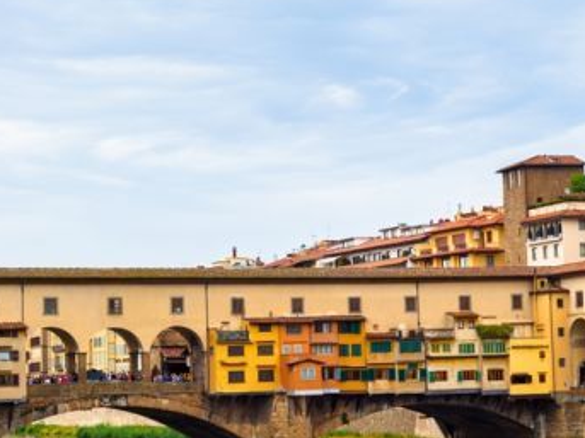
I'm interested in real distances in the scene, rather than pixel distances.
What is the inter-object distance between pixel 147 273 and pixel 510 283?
55.8 ft

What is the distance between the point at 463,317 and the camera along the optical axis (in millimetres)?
69253

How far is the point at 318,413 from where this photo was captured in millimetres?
66090

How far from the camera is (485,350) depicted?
2677 inches

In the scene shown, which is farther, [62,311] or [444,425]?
[444,425]

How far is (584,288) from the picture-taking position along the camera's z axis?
70.8 m

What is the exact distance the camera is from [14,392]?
61323mm

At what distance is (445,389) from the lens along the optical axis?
67.3m

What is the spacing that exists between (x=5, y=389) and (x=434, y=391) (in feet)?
60.0

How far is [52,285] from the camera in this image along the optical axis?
212 feet

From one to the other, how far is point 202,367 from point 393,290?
950cm

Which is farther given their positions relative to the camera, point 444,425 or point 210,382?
point 444,425

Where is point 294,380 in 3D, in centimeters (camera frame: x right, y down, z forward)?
(8, 674, 6523)

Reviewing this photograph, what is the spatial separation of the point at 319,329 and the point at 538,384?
1020 centimetres

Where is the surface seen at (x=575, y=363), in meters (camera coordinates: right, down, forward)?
(13.19, 6.76, 72.49)

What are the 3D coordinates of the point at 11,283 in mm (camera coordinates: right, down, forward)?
(-11380, 2620, 63912)

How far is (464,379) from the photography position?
67.7 meters

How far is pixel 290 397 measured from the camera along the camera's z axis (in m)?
65.0

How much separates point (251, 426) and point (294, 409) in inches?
74.4

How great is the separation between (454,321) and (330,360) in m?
6.56
